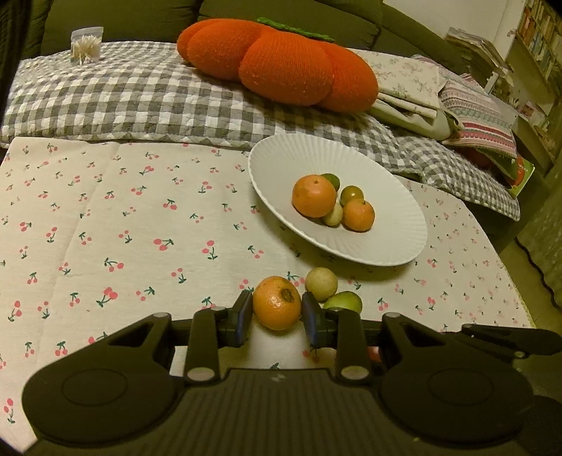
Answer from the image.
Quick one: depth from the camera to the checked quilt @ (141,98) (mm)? 266 mm
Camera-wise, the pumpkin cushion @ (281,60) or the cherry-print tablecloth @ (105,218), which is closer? The cherry-print tablecloth
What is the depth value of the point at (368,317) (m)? 0.207 m
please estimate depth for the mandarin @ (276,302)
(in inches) 5.9 in
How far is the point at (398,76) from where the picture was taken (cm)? 51.0 cm
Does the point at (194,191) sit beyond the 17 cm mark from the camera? Yes
